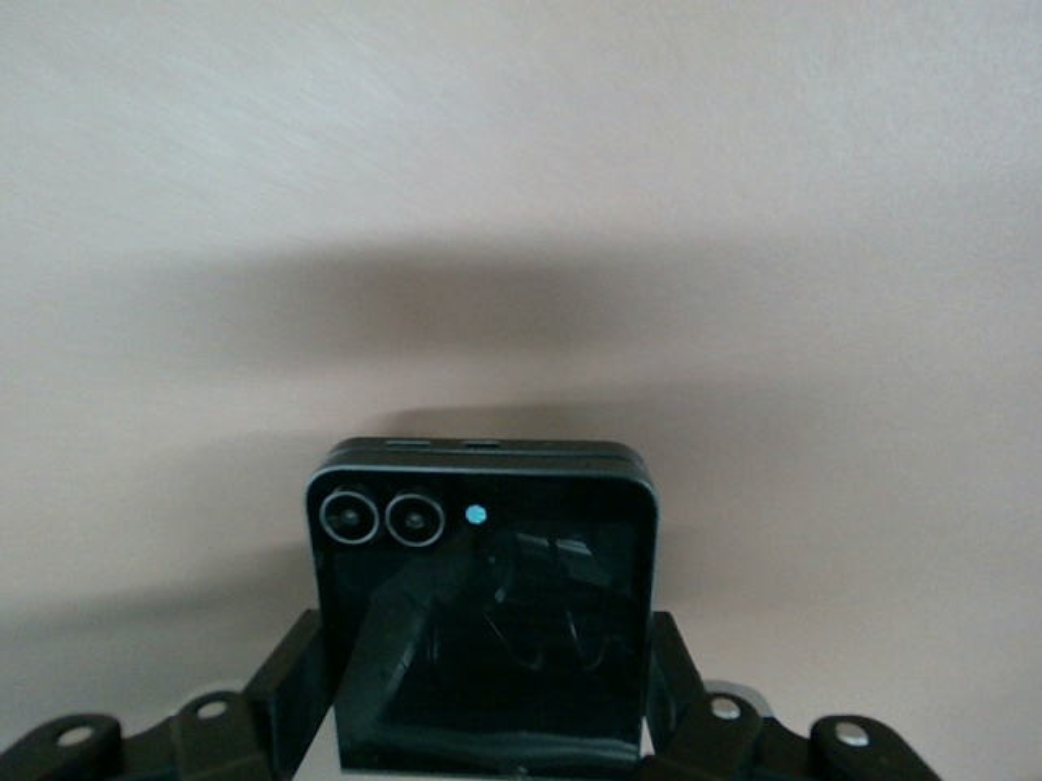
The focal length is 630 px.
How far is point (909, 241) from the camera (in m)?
0.188
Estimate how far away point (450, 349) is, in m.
0.176
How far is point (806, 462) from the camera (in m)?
0.203
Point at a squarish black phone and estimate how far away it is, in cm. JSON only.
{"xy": [482, 565], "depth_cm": 12.9}
